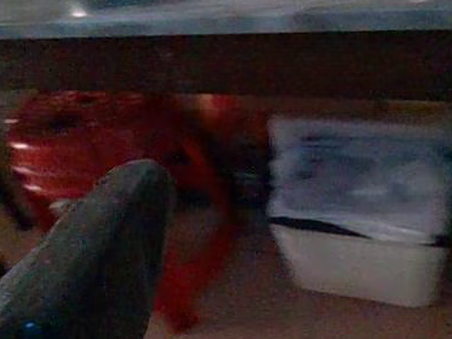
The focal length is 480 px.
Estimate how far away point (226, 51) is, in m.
0.421
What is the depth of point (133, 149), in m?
0.788
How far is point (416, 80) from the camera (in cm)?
38.9
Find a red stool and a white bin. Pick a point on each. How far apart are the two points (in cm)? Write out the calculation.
Red stool: at (101, 135), depth ≈ 76.3 cm
White bin: at (359, 268), depth ≈ 87.6 cm
Gap across the image ≈ 49.6 cm
Depth gap = 87.6 − 76.3 = 11.3 cm
Straight-line distance = √(gap across the image² + depth gap²) = √(49.6² + 11.3²) = 50.9 cm
